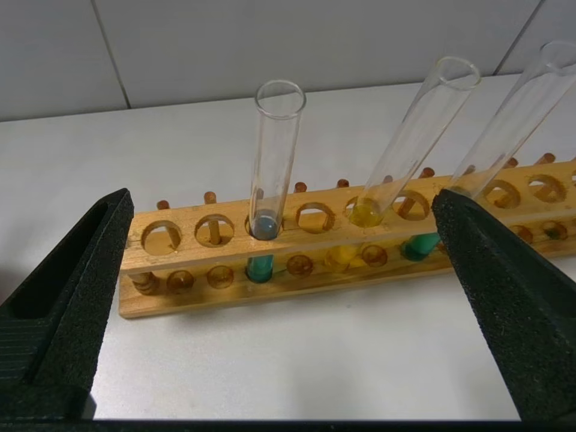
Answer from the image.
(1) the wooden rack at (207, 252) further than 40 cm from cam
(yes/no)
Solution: no
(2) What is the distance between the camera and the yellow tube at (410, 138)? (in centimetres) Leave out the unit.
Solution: 17.7
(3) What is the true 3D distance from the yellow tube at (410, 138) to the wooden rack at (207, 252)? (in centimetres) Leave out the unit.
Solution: 11.9
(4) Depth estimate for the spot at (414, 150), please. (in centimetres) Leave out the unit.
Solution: 18.1
